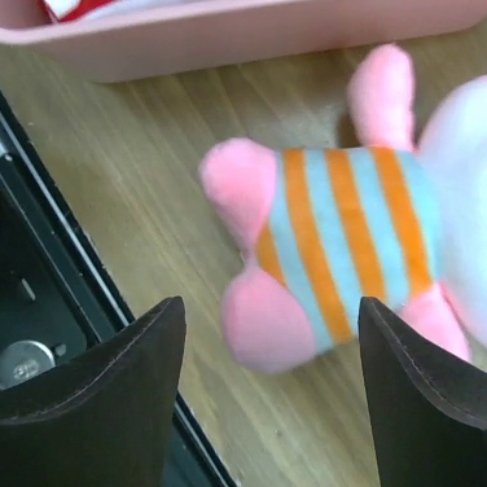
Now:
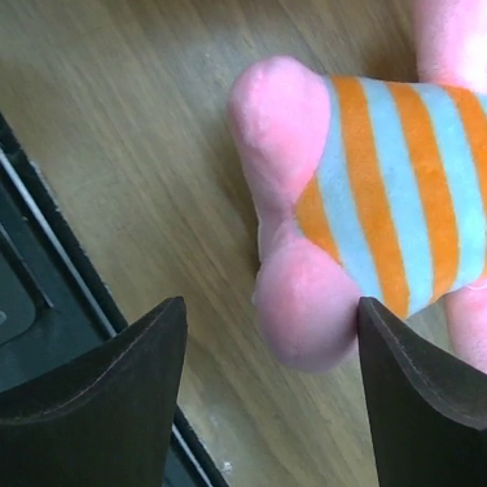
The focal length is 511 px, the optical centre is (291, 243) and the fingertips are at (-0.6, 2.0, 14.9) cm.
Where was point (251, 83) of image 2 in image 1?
[210, 157]
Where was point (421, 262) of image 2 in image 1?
[349, 281]
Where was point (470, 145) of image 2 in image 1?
[383, 188]
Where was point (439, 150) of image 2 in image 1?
[358, 194]
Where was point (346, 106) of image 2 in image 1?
[288, 168]
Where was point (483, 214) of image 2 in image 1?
[397, 240]
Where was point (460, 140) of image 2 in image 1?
[375, 185]
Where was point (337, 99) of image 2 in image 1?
[283, 164]
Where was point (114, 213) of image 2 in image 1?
[143, 267]
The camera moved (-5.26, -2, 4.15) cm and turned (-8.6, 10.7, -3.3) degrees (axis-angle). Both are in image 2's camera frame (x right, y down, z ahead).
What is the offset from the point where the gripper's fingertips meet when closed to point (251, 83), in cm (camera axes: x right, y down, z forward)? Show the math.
Same point in image 1: (210, 157)
Lens distortion: small
Without the rotation = (210, 157) rotated by (8.6, -10.7, 3.3) degrees = (110, 61)
Parallax in x = 110 − 251 = -141 px
Pixels from centre = 110 − 291 = -181 px
Depth = (focal length × move right − pixels from centre × move ahead) ÷ parallax = (511 × (-5.26) − (-181) × 4.15) ÷ (-141) = (-2687.86 − (-751.15)) ÷ (-141) = -1936.71 ÷ (-141) = 13.7 cm
Right of the camera = (x − centre x) × depth ÷ focal length = (251 − 291) × 13.7 ÷ 511 = -1.1 cm
Down from the camera = (y − centre y) × depth ÷ focal length = (83 − 243) × 13.7 ÷ 511 = -4.3 cm
Offset = (right, down, depth) − fingertips = (-1.1, -4.3, 13.7) − (-0.6, 2.0, 14.9) = (-0.5, -6.3, -1.2) cm
Between the fingers? no
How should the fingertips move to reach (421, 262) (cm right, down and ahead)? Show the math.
Same point in image 1: (349, 281)
Lens distortion: small
Without the rotation = (349, 281) rotated by (8.6, -10.7, 3.3) degrees = (253, 204)
Parallax in x = 253 − 421 = -168 px
Pixels from centre = 253 − 291 = -38 px
Depth = (focal length × move right − pixels from centre × move ahead) ÷ parallax = (511 × (-5.26) − (-38) × 4.15) ÷ (-168) = (-2687.86 − (-157.7)) ÷ (-168) = -2530.16 ÷ (-168) = 15.1 cm
Right of the camera = (x − centre x) × depth ÷ focal length = (421 − 291) × 15.1 ÷ 511 = 3.8 cm
Down from the camera = (y − centre y) × depth ÷ focal length = (262 − 243) × 15.1 ÷ 511 = 0.6 cm
Offset = (right, down, depth) − fingertips = (3.8, 0.6, 15.1) − (-0.6, 2.0, 14.9) = (4.4, -1.4, 0.2) cm
Between the fingers? maybe
